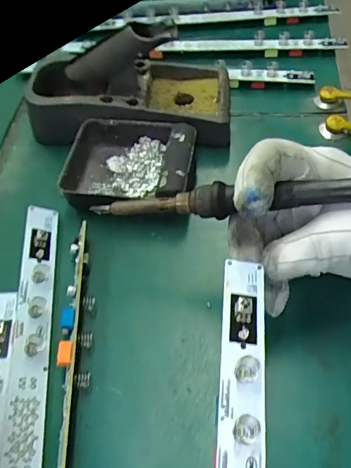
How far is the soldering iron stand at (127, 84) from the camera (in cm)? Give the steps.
Endpoints: (27, 84), (229, 87)
True size ≈ 16.9 cm
Apparent size = √((229 - 27)² + (87 - 84)²) = 202 px
Focal length ≈ 450 px
Distance from the camera = focal length × true size / apparent size = 450 × 16.9 / 202 = 37.6 cm
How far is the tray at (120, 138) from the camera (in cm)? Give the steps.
Endpoints: (60, 173), (194, 172)
True size ≈ 10.5 cm
Apparent size = √((194 - 60)² + (173 - 172)²) = 134 px
Distance from the camera = focal length × true size / apparent size = 450 × 10.5 / 134 = 35.3 cm
